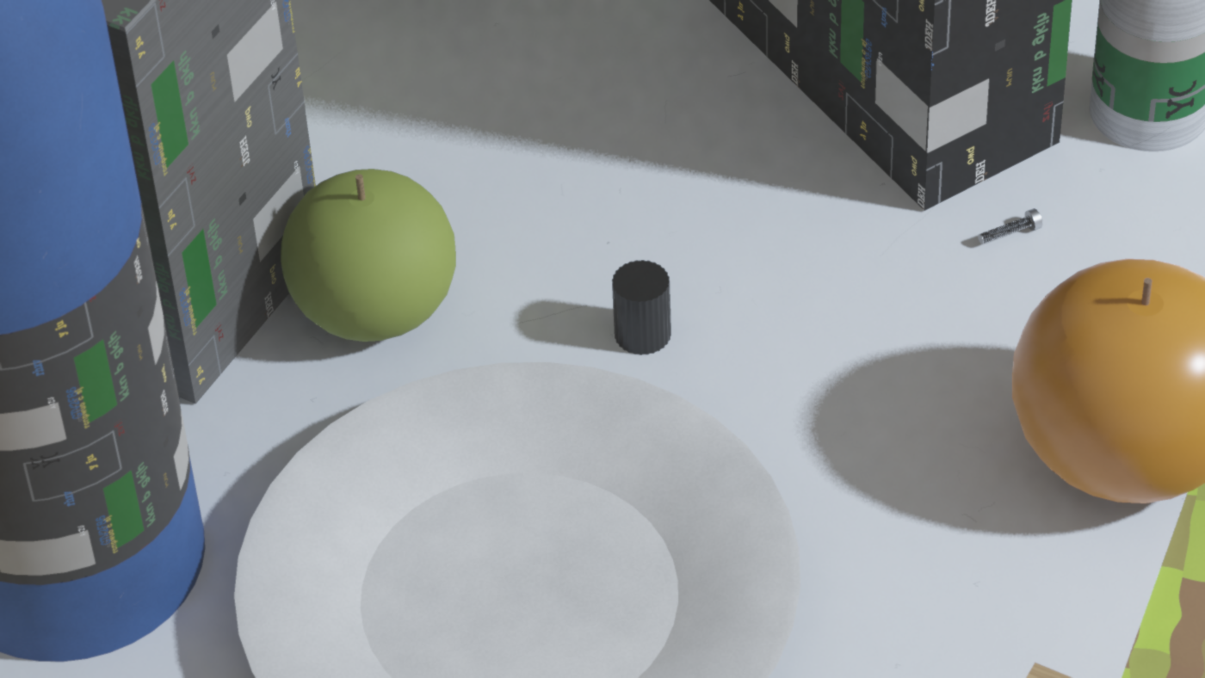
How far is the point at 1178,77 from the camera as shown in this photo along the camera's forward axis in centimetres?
120.4

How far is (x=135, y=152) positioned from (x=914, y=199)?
29.4 cm

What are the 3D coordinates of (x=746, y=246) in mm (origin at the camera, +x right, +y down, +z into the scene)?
(51, -33, 1206)

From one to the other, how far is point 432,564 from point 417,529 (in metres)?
0.02

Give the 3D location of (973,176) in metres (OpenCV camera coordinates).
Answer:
(0.133, -0.058, 1.217)

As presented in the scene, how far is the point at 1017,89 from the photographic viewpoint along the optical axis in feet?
3.93

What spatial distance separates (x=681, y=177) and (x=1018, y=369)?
0.18 meters

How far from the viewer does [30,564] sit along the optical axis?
1.05 m

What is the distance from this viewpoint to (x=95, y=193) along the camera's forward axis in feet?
3.17

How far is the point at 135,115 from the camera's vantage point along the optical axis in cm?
106.4

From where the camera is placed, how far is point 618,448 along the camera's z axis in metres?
1.13

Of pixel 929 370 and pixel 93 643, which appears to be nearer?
pixel 93 643

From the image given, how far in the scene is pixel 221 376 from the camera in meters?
1.17

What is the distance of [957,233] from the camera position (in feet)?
3.96

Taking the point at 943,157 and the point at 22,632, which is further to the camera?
the point at 943,157

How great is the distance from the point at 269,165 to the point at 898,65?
22.1 centimetres
